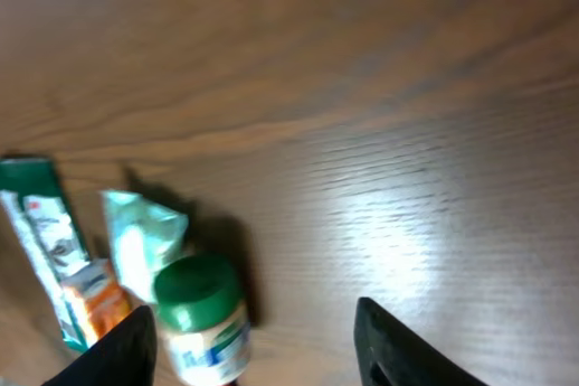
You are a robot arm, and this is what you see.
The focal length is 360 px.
1. Where the packet at (x=144, y=225) currently is, that's where the green cap at (x=197, y=285) should go; what's the move in the camera's left/right, up/down and forward/back directions? Give it in cm. A rough figure will do. Count right and up and forward as positive.
(-5, +4, +3)
2. is the green cap at (x=197, y=285) narrow enough for a gripper opening of 3 cm? Reply YES or NO.
NO.
